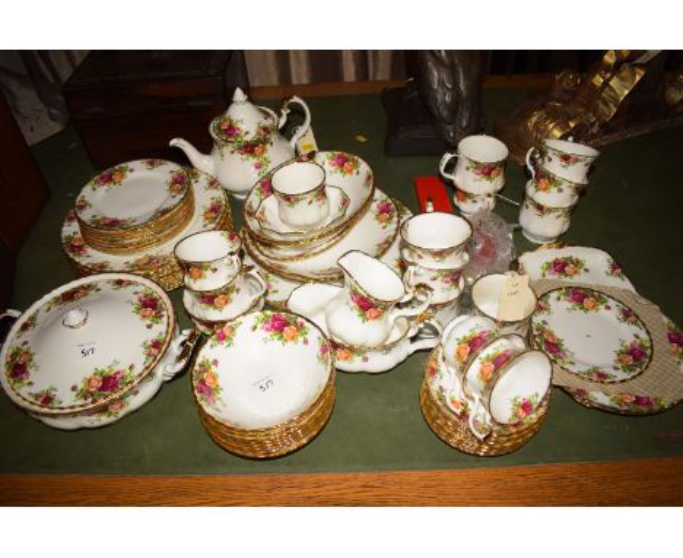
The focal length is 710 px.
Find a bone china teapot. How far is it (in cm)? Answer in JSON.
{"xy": [245, 143], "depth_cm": 108.5}
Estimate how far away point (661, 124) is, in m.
1.317
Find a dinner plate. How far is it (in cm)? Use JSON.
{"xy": [155, 256], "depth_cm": 102.1}
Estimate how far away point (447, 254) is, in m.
0.881
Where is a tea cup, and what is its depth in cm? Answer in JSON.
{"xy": [511, 393], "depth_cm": 79.6}
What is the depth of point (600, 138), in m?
1.271
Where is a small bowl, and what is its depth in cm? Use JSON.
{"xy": [261, 370], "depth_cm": 88.2}
